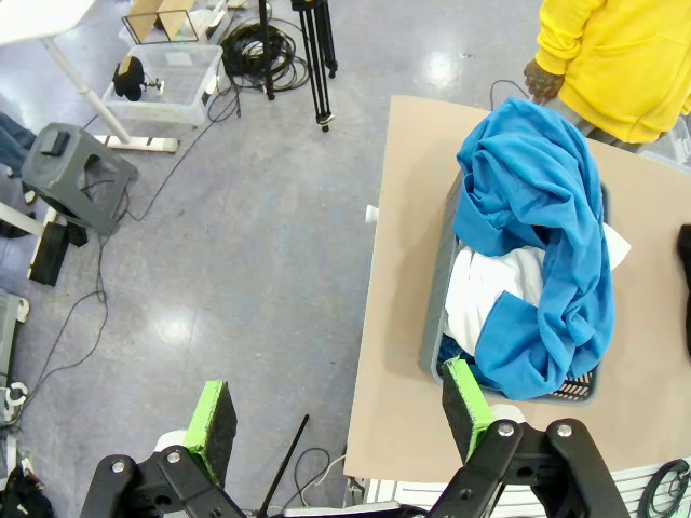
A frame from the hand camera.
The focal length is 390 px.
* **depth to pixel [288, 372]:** 1.346 meters
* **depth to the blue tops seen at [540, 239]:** 0.418 meters
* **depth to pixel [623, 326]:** 0.530 meters
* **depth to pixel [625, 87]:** 0.623 meters
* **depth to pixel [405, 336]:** 0.525 meters
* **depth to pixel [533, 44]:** 1.740 meters
